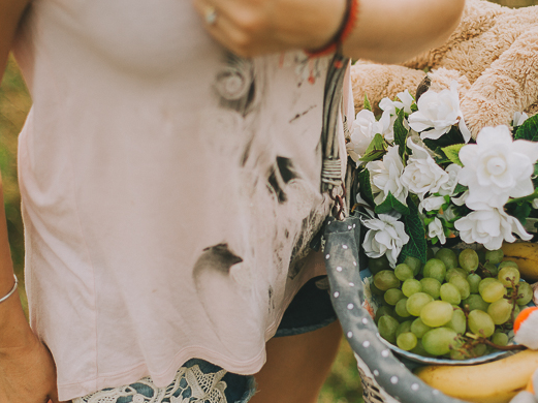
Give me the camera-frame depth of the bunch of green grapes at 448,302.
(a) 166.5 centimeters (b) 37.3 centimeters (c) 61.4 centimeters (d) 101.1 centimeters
(c)

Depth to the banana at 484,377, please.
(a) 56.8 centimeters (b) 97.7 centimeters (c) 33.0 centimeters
(a)

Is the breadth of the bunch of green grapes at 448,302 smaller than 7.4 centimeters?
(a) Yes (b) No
(b)

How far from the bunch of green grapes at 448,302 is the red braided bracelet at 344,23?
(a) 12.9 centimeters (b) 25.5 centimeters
(b)

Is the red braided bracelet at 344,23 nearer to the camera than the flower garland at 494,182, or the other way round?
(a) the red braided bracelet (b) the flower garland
(a)

